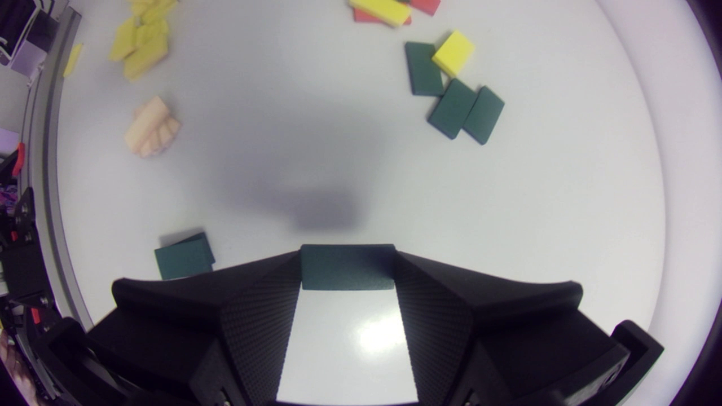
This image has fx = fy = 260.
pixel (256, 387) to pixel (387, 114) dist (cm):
15.9
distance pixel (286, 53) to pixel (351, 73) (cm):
4.8
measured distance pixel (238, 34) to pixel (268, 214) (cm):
13.5
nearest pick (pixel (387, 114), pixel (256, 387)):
pixel (256, 387)
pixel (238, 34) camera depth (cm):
15.3
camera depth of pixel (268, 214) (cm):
14.9
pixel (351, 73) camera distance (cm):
15.7
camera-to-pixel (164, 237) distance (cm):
14.2
